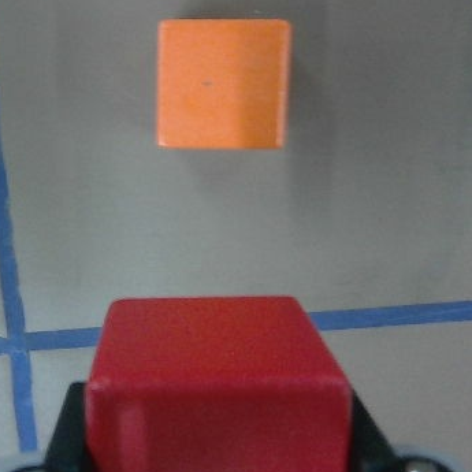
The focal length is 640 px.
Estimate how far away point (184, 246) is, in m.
0.30
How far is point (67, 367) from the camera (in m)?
0.32
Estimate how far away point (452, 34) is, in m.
0.28
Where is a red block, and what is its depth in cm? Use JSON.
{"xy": [219, 400], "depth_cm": 12.2}
